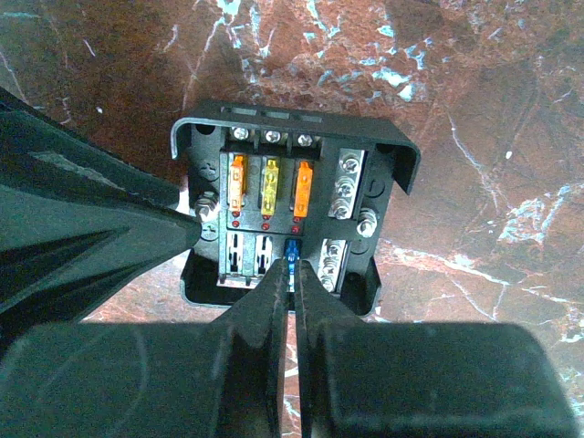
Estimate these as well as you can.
<question>the orange fuse at [238, 182] less than 20 millimetres from the end effector fingertips</question>
<answer>no</answer>
<question>How far is the small blue fuse at [292, 249] in front of your fingers, counting only the direction they point? Roughly is fine.</question>
<answer>7 millimetres</answer>
<question>pointing line of jaws within 50 millimetres of the black fuse box at [292, 147]</question>
<answer>yes</answer>
<question>What lateral offset do the fingertips have to make up to be aligned with the yellow fuse at [271, 182]? Roughly is fine.</question>
<answer>left: 3 millimetres</answer>
